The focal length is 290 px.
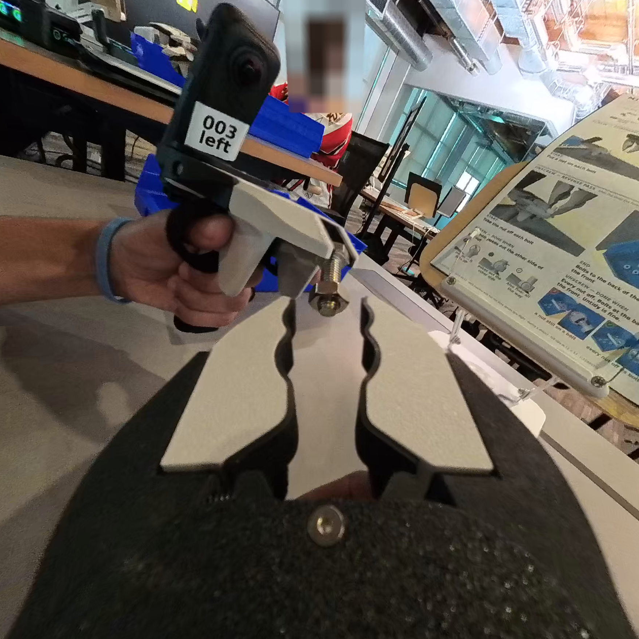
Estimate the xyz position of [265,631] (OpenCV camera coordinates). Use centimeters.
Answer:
(-0.7, 4.1, 3.9)

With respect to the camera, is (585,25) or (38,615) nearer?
(38,615)

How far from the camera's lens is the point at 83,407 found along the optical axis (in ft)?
0.701

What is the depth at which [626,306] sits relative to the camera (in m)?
0.320

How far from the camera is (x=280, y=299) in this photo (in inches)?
4.74

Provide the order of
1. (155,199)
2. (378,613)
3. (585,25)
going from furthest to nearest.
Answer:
1. (585,25)
2. (155,199)
3. (378,613)

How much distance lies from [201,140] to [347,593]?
25.2 cm

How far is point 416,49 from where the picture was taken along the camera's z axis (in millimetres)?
4833

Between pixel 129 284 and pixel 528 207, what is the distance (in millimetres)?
487

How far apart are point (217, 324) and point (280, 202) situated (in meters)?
0.114

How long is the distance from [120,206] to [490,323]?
588mm

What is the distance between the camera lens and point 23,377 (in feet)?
0.705

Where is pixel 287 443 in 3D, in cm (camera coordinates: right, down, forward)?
(-0.8, 3.1, 7.2)

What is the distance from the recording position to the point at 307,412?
0.949ft

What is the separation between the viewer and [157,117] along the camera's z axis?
569 mm

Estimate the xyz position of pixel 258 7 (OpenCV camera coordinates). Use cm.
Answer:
(-62.6, -321.0, 308.6)

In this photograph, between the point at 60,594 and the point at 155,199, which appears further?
the point at 155,199

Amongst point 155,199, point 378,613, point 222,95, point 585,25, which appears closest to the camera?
point 378,613

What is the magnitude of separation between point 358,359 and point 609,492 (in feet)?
1.230

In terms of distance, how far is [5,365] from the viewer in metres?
0.217

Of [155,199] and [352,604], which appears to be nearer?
[352,604]

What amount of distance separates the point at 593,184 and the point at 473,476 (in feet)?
1.642

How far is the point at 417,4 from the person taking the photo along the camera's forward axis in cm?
456.6
